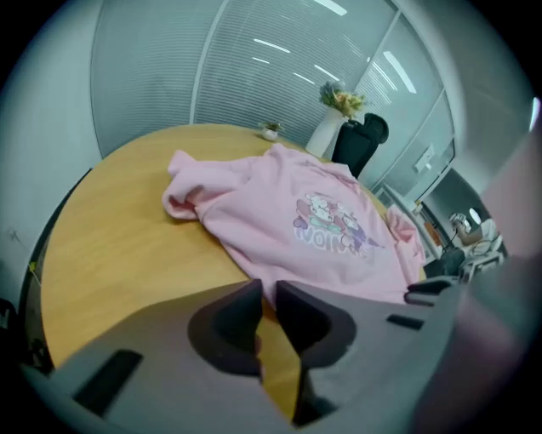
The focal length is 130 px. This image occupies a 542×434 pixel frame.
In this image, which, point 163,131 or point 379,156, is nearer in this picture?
point 163,131

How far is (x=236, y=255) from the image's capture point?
124 millimetres

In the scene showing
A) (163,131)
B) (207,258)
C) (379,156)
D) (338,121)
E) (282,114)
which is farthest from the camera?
(379,156)

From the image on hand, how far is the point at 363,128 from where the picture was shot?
0.59m

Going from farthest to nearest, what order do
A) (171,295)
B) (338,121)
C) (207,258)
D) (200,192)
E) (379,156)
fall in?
(379,156) > (338,121) > (200,192) > (207,258) > (171,295)

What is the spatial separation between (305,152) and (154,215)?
1.908 feet

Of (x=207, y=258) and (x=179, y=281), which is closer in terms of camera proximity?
(x=179, y=281)

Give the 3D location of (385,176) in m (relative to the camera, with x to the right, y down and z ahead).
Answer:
(1.544, -0.547, 1.346)

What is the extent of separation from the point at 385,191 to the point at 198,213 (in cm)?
172.9

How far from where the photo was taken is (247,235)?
12.8 centimetres

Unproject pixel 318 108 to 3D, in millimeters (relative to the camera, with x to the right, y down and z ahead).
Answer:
(362, -825, 770)

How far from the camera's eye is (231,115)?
2.447ft

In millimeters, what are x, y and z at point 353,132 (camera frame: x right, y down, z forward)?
(564, -580, 695)

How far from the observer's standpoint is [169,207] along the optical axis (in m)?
0.12

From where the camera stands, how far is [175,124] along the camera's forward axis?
2.252 feet

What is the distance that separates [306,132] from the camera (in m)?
0.91

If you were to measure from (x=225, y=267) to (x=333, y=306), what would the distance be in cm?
9.7

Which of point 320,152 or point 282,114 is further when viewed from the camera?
point 282,114

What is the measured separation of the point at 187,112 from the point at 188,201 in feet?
3.32

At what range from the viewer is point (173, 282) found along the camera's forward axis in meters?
0.08

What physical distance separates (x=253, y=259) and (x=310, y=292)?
0.211ft

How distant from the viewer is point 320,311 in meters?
0.06

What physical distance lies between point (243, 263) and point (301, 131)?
1.11 metres
